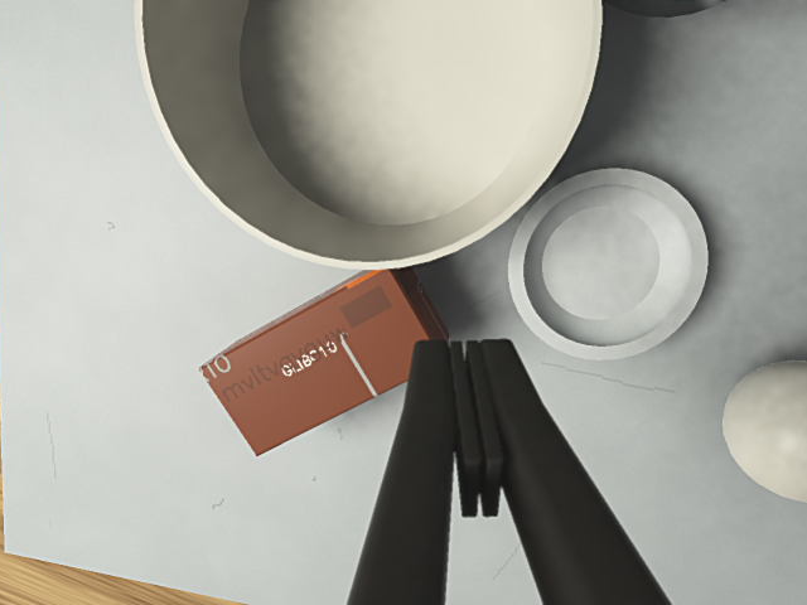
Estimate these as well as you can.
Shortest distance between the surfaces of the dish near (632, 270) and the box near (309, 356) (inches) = 0.9
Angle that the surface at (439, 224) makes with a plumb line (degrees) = 13
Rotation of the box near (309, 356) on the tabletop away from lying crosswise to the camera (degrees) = 30
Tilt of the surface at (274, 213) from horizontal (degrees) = 83
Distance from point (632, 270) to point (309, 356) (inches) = 4.0
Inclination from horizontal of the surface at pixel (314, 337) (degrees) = 0
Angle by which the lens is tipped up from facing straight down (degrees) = 15
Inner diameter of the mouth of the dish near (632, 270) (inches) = 1.9
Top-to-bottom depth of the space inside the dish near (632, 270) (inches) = 0.3
